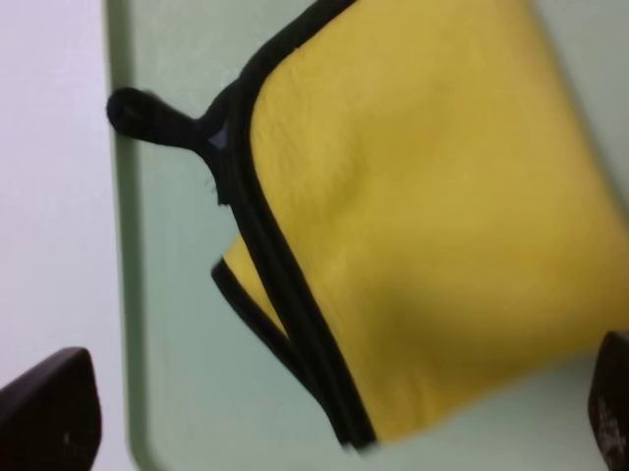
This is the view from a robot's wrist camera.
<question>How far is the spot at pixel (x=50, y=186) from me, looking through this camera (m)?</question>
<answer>I'd say 0.287 m.</answer>
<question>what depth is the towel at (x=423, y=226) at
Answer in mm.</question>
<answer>Maybe 243 mm.</answer>
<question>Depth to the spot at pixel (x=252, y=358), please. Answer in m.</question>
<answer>0.286 m from the camera.</answer>
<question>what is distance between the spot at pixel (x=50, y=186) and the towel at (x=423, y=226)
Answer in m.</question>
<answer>Around 0.176 m.</answer>
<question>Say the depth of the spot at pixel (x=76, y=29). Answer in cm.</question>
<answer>26.9 cm, roughly.</answer>
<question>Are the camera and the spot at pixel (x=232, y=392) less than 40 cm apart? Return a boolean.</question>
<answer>True</answer>
